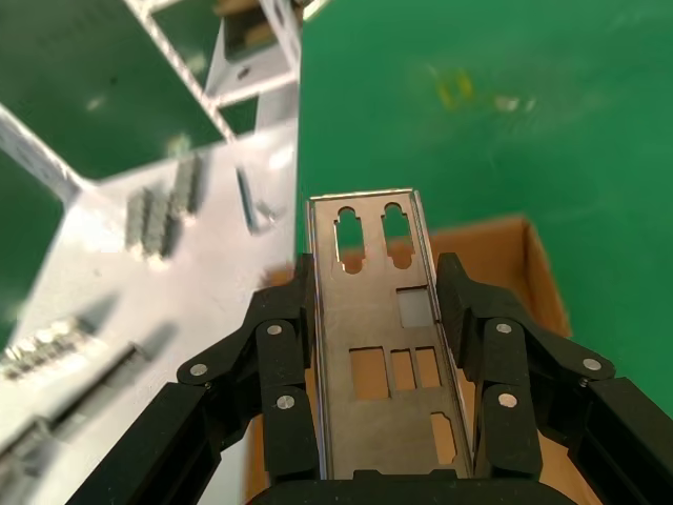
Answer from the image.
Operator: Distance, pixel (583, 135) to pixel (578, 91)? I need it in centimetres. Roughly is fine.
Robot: ~5 cm.
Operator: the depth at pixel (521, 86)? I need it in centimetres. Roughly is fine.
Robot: ~40 cm.
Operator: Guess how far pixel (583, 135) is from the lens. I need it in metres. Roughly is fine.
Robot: ~0.36 m.
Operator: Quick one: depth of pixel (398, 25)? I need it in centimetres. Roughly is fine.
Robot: ~51 cm.
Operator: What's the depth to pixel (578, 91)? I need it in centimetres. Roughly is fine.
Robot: ~38 cm.
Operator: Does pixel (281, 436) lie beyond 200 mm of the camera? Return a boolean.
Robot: False
